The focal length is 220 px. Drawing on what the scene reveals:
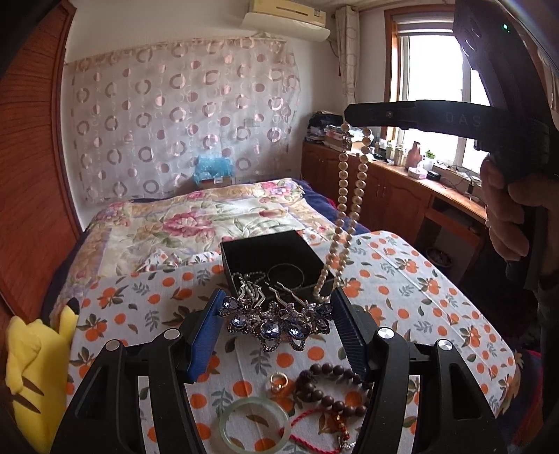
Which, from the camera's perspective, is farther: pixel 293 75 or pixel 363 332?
pixel 293 75

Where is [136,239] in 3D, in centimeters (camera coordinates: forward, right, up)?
(88.8, -70.3, -1.0)

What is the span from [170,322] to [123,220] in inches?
41.84

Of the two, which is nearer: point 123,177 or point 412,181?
point 412,181

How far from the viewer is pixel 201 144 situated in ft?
5.85

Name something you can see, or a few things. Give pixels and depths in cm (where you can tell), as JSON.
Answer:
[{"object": "orange-print cloth", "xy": [437, 307], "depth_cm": 28.7}, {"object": "jade bangle", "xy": [224, 423]}, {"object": "floral bed", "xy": [182, 224], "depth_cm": 103.1}, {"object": "red cord", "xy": [307, 416]}, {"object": "gold ring", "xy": [278, 381]}, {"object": "blue jewelled hair comb", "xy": [280, 323], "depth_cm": 10.7}]

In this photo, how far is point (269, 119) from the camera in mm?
1878

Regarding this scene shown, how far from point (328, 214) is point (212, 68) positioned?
1648 millimetres

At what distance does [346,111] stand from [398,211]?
142.2 centimetres

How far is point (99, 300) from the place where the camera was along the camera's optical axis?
255 mm

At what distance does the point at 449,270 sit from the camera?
126.8cm

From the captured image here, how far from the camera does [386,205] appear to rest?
141.7 cm

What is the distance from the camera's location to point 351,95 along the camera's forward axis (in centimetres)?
170.5

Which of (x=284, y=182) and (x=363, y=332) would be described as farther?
(x=284, y=182)

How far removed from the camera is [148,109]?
136.0cm

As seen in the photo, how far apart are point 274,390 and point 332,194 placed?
6.346 ft

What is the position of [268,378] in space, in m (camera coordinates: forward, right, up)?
(0.204, -0.013, -0.158)

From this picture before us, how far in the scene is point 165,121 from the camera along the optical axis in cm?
149.7
